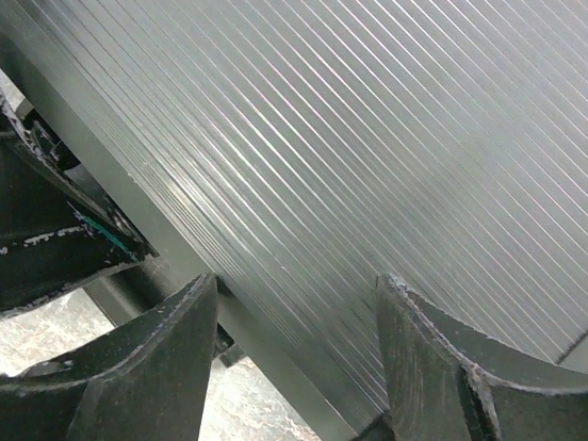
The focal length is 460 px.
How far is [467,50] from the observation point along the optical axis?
162mm

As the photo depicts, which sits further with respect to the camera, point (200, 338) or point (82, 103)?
point (82, 103)

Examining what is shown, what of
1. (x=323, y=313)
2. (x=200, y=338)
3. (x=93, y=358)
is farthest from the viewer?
(x=323, y=313)

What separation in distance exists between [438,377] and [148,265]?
0.593 feet

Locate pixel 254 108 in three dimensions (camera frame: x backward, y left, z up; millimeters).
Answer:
(-160, 14, 39)

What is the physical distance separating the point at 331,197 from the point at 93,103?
0.290 ft

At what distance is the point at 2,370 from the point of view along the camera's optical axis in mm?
244

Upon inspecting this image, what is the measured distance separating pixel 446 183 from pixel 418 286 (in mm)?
36

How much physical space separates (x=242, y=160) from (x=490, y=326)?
0.10 m

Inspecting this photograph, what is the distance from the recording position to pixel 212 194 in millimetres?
155

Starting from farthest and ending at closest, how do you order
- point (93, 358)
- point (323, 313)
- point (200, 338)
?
point (323, 313), point (200, 338), point (93, 358)

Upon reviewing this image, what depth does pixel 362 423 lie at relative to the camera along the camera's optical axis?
14.6 centimetres

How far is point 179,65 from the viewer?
163 mm

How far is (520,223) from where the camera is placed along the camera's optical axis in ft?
0.50

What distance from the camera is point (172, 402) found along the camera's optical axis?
0.315 feet

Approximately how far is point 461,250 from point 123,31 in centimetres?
14.0

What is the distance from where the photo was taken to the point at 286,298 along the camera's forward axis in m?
0.15

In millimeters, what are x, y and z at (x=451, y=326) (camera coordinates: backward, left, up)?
(-97, -33, -22)

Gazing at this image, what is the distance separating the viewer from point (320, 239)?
0.15 meters

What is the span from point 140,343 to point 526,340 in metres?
0.12

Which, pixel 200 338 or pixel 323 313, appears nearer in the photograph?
pixel 200 338

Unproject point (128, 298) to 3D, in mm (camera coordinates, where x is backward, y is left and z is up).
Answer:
(-227, 82, -39)

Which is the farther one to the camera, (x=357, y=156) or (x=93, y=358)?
(x=357, y=156)
